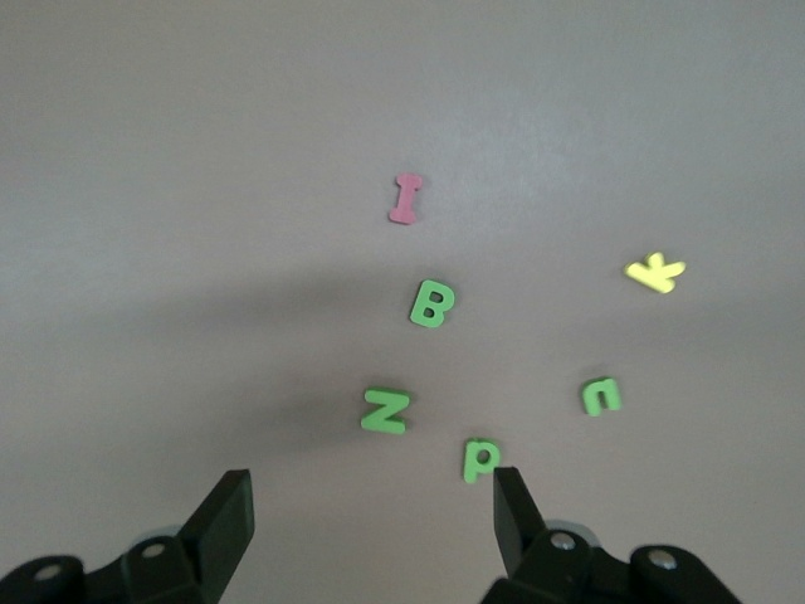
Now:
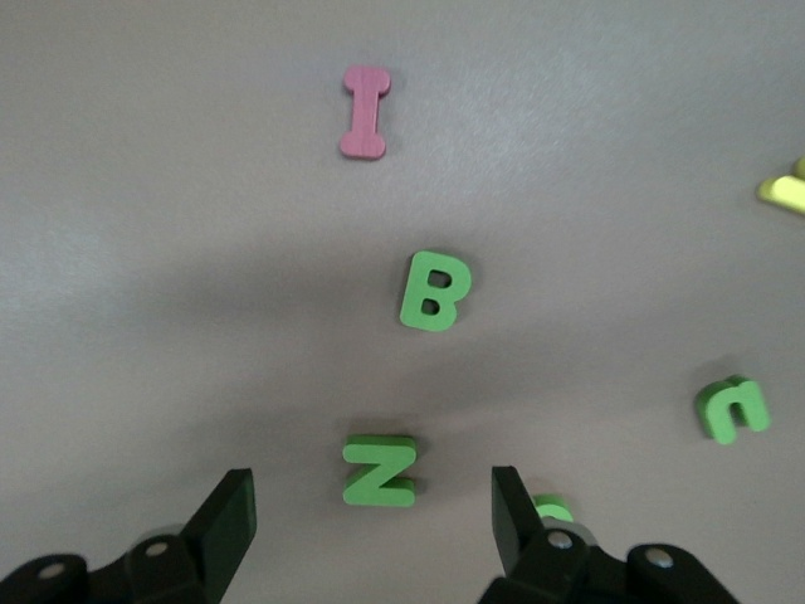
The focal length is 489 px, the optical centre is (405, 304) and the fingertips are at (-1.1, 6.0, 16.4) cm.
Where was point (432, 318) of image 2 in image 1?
[429, 320]
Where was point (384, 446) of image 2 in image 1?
[390, 394]
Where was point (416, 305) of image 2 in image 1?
[421, 310]
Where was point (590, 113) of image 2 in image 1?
[533, 214]
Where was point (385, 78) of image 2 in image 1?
[420, 180]
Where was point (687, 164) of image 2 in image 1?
[584, 249]
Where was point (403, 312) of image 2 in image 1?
[412, 314]
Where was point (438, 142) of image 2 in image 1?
[445, 219]
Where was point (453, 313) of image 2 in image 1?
[442, 318]
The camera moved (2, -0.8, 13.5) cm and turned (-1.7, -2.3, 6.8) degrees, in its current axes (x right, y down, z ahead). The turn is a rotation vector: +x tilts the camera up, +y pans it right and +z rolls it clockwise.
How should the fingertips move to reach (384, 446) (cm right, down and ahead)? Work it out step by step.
Match in image 1: (390, 394)
Lens distortion: small
Corrected for the turn = (390, 394) rotated by (1.7, 2.3, -6.8) degrees = (419, 379)
Disparity in y = 379 - 446 = -67 px
Pixels from centre = 379 - 304 = 75 px
Depth = (focal length * move down - pixels from centre * move ahead) / disparity = (489 * (-0.8) - 75 * 13.5) / (-67) = (-391.2 - 1012.5) / (-67) = -1403.7 / (-67) = 21.0 cm
Right of the camera = (x - centre x) * depth / focal length = (384 - 405) * 21.0 / 489 = -0.9 cm
Down from the camera = (y - centre y) * depth / focal length = (446 - 304) * 21.0 / 489 = 6.1 cm
From the fingertips = (right, down, depth) - fingertips = (-0.9, 6.1, 21.0) - (-1.1, 6.0, 16.4) = (0.2, 0.1, 4.6) cm
Between the fingers? no
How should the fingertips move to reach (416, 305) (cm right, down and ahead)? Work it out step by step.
Match in image 1: (421, 310)
Lens distortion: small, but the point shifts too little to triangulate reliably
Depth ≈ 19.4 cm
Right of the camera = (x - centre x) * depth / focal length = (416 - 405) * 19.4 / 489 = 0.4 cm
Down from the camera = (y - centre y) * depth / focal length = (305 - 304) * 19.4 / 489 = 0.0 cm
From the fingertips = (right, down, depth) - fingertips = (0.4, 0.0, 19.4) - (-1.1, 6.0, 16.4) = (1.5, -6.0, 3.0) cm
Between the fingers? no
